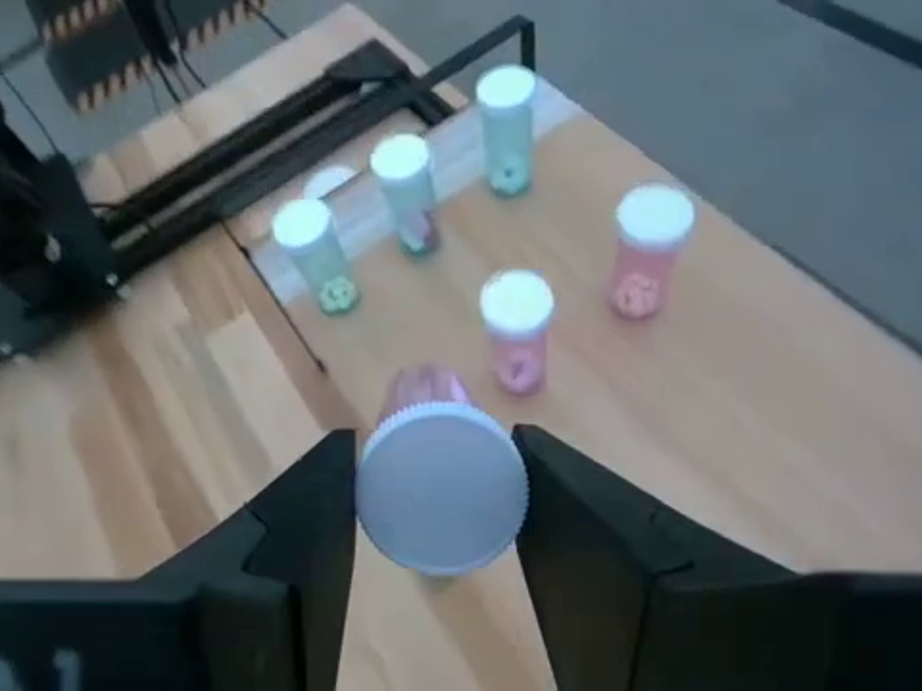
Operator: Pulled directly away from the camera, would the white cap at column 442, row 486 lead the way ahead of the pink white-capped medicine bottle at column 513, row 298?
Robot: no
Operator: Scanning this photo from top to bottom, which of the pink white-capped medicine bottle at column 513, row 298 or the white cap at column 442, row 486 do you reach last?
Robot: the white cap
